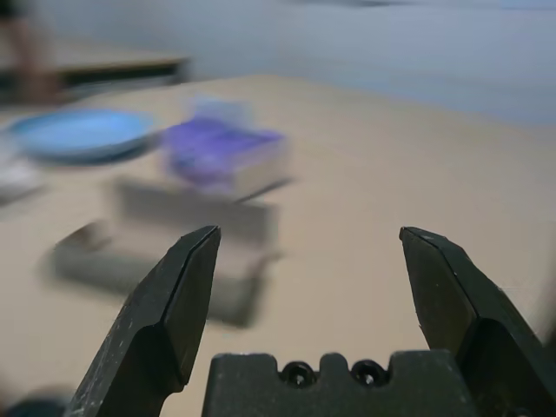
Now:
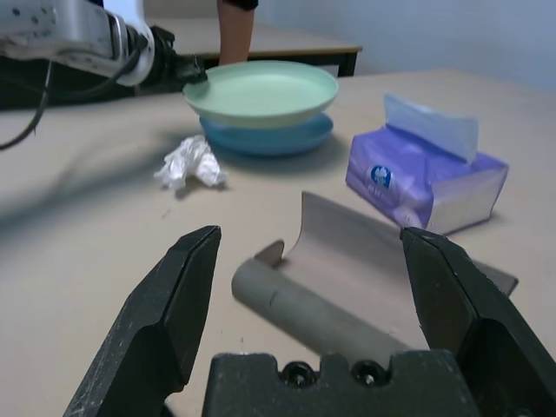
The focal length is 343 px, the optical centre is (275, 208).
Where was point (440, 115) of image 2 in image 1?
[224, 101]
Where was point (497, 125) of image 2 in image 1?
[298, 114]
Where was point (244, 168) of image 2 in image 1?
[65, 172]
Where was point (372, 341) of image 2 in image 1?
hidden
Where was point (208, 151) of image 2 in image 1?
[16, 158]
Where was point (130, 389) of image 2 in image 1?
on the gripper
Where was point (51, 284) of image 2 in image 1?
out of view
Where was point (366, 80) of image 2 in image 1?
[191, 86]
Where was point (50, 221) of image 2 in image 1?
out of view
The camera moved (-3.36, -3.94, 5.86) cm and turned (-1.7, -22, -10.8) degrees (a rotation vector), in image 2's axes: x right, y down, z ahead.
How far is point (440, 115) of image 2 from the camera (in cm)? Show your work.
Match in image 1: (224, 101)
Lens distortion: small
Without the rotation = (224, 101) rotated by (1.7, 22, 10.8) degrees = (380, 91)
Shift in x = 380 - 440 = -60 px
Pixels from centre = 380 - 275 = 105 px
Depth = (focal length * move right - pixels from centre * move ahead) / shift = (343 * (-3.36) - 105 * 5.86) / (-60) = (-1152.48 - 615.3) / (-60) = -1767.78 / (-60) = 29.5 cm
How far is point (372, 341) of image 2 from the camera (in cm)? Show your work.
Match in image 1: hidden, so can't triangulate
Depth: about 18.4 cm
